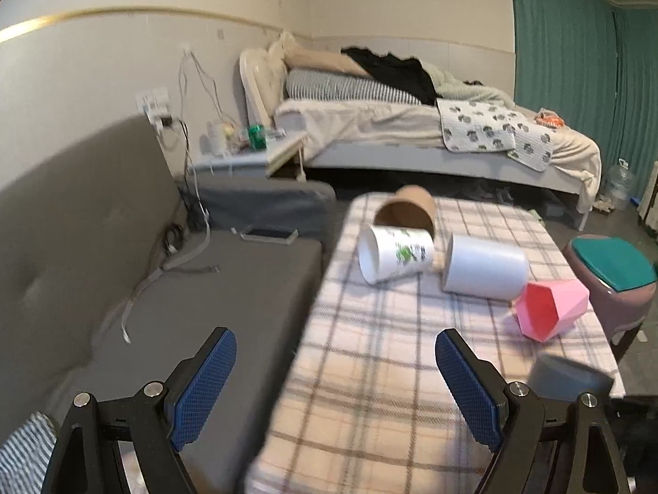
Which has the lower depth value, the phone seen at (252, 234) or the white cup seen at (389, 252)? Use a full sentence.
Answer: In this photo, of the phone seen at (252, 234) and the white cup seen at (389, 252), the one closer to the camera is the white cup.
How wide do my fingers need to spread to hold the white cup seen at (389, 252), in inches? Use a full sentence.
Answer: The real-world width of the white cup seen at (389, 252) is close to 2.4 in.
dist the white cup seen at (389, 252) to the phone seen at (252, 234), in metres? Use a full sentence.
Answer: The direct distance between the white cup seen at (389, 252) and the phone seen at (252, 234) works out to 0.614 m.
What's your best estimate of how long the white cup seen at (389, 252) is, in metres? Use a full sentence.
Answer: A ruler laid along the white cup seen at (389, 252) would read about 0.097 m.
